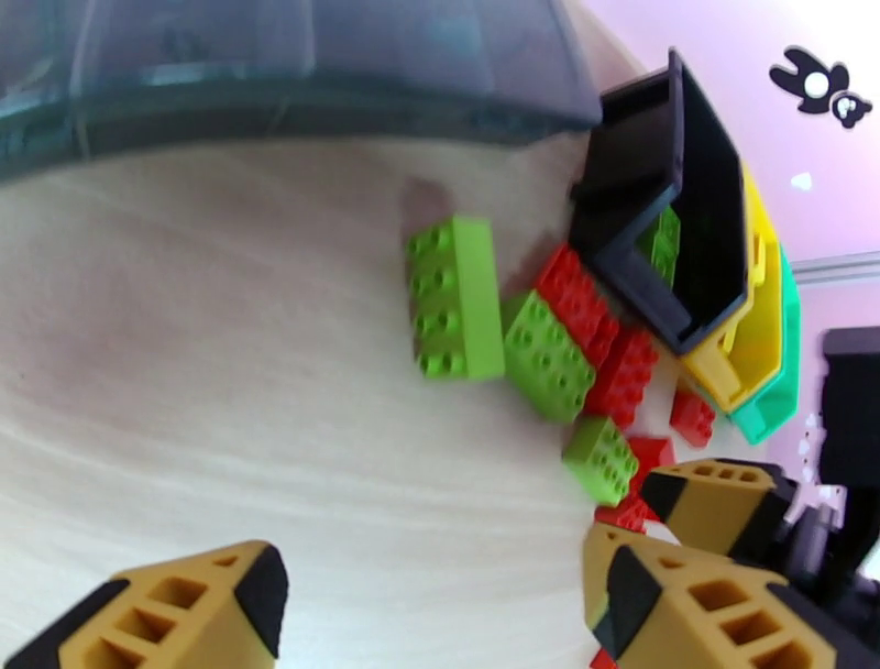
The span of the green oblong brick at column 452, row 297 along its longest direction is sixty-three millimetres.
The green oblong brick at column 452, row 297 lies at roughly one hundred seventy-eight millimetres from the camera.
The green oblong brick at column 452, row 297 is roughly thirty-eight millimetres across.
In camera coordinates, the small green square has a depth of two hundred thirty-nine millimetres.
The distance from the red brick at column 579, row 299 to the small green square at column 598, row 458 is eighty-seven millimetres.
